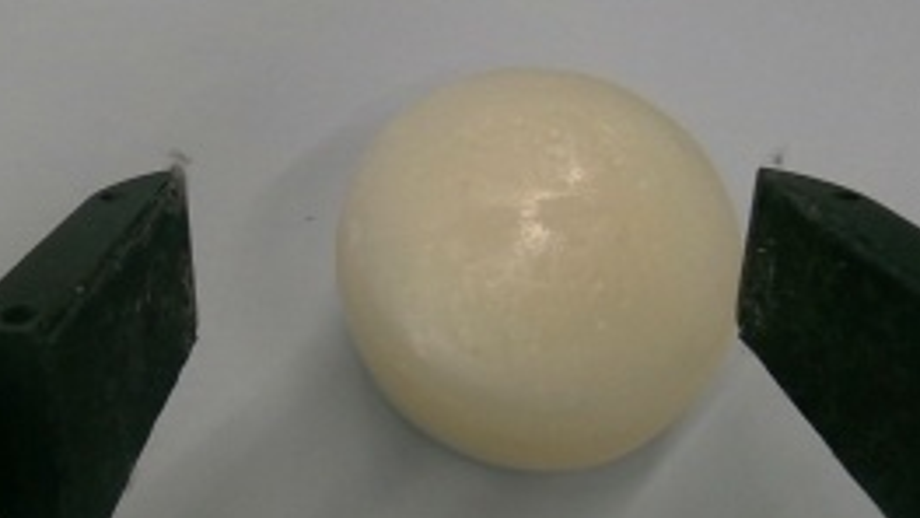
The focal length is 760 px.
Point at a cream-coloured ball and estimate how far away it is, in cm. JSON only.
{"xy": [536, 260], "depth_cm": 11.7}
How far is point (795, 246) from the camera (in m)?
0.087
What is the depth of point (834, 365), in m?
0.081
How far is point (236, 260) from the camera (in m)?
0.154
